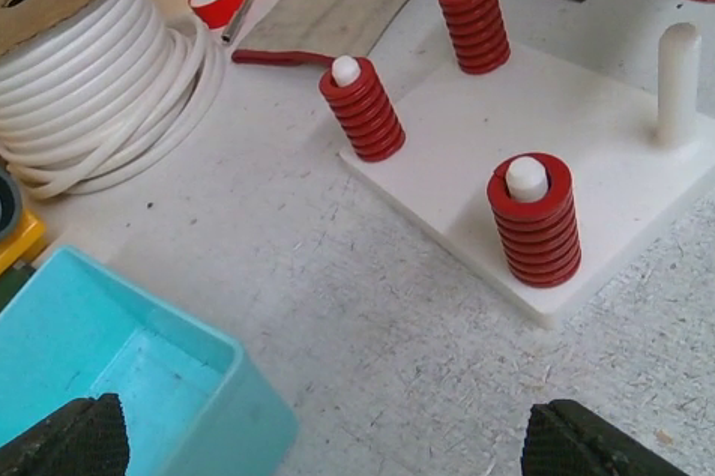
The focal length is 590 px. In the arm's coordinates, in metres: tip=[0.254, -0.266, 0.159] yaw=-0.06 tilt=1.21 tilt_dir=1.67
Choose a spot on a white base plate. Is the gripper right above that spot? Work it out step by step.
White base plate: at (546, 104)
Where the gripper would land: below the image
Error right in the image ≈ 0.066 m
Error up in the image ≈ 0.210 m
Image right, in the arm's axes = (cos(yaw), sin(yaw)) = (cos(-0.06), sin(-0.06)) = (0.998, -0.060)
Image up, in the arm's axes = (-sin(yaw), cos(yaw)) = (0.060, 0.998)
Move = error right × image right + error up × image up = 0.066 × (0.998, -0.060) + 0.210 × (0.060, 0.998) = (0.078, 0.206) m
New position = tip + move = (0.254, -0.266) + (0.078, 0.206) = (0.332, -0.060) m
Distance to move = √(0.078² + 0.206²) = 0.220 m
Lined up (within 0.02 m)? 0.220 ≥ 0.02, so no
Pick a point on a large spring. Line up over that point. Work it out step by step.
Large spring: at (352, 86)
Where the gripper would land: below the image
Error right in the image ≈ -0.021 m
Error up in the image ≈ 0.206 m
Image right, in the arm's axes = (cos(yaw), sin(yaw)) = (cos(-0.06), sin(-0.06)) = (0.998, -0.060)
Image up, in the arm's axes = (-sin(yaw), cos(yaw)) = (0.060, 0.998)
Move = error right × image right + error up × image up = -0.021 × (0.998, -0.060) + 0.206 × (0.060, 0.998) = (-0.009, 0.207) m
New position = tip + move = (0.254, -0.266) + (-0.009, 0.207) = (0.245, -0.059) m
Distance to move = √((-0.009)² + 0.207²) = 0.207 m
Lined up before the move (within 0.02 m)? 0.207 ≥ 0.02, so no
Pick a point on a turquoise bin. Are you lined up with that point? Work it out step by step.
Turquoise bin: at (81, 334)
Where the gripper would land: below the image
Error right in the image ≈ -0.191 m
Error up in the image ≈ 0.125 m
Image right, in the arm's axes = (cos(yaw), sin(yaw)) = (cos(-0.06), sin(-0.06)) = (0.998, -0.060)
Image up, in the arm's axes = (-sin(yaw), cos(yaw)) = (0.060, 0.998)
Move = error right × image right + error up × image up = -0.191 × (0.998, -0.060) + 0.125 × (0.060, 0.998) = (-0.183, 0.136) m
New position = tip + move = (0.254, -0.266) + (-0.183, 0.136) = (0.071, -0.130) m
Distance to move = √((-0.183)² + 0.136²) = 0.228 m
Lined up (within 0.02 m)? 0.228 ≥ 0.02, so no
